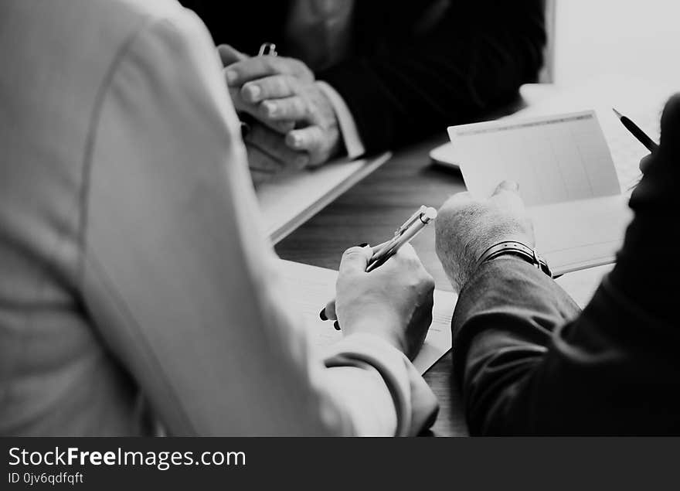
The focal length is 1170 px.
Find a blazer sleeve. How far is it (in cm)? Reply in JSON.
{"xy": [211, 267], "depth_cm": 105.0}
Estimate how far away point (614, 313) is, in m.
1.111
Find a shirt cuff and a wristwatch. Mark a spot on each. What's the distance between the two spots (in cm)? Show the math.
Shirt cuff: at (392, 376), depth ≈ 128.4 cm
Wristwatch: at (516, 252), depth ≈ 143.4 cm
Offset across the image ≈ 20.9 cm
Depth offset = 143.4 − 128.4 = 15.0 cm
Distance = √(offset across the image² + depth offset²) = √(20.9² + 15.0²) = 25.7 cm
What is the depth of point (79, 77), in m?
1.023
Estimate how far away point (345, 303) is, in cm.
144.2
